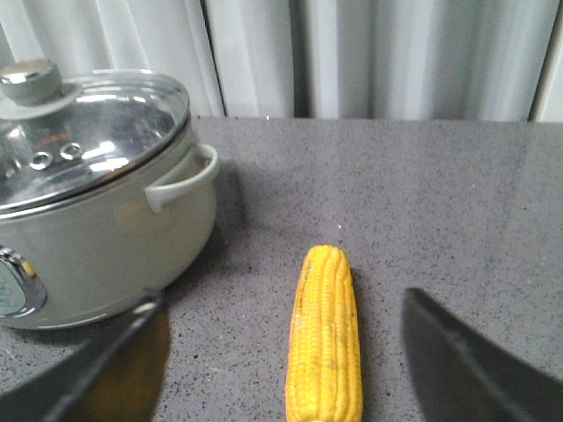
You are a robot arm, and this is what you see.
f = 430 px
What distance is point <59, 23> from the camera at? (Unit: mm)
~688 millimetres
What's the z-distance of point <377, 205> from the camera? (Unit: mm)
~480 millimetres
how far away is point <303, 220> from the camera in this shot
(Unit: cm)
~47.2 centimetres
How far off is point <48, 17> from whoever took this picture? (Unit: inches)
~26.9 inches
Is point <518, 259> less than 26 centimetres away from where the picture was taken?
no
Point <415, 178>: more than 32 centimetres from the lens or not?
yes
